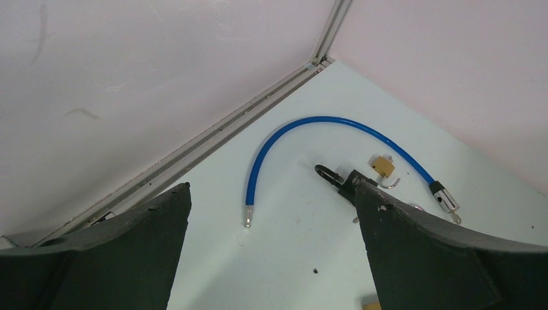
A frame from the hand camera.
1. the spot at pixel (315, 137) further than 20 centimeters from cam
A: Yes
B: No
A: Yes
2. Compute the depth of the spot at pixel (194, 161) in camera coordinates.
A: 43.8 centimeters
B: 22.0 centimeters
A: 43.8 centimeters
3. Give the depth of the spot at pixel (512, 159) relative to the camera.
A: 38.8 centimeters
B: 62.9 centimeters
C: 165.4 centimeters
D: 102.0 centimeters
B: 62.9 centimeters
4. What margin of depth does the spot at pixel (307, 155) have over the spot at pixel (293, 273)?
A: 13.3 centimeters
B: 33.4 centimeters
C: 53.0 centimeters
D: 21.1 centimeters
A: 13.3 centimeters
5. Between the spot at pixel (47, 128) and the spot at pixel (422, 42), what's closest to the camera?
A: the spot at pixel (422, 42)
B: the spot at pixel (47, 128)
B: the spot at pixel (47, 128)
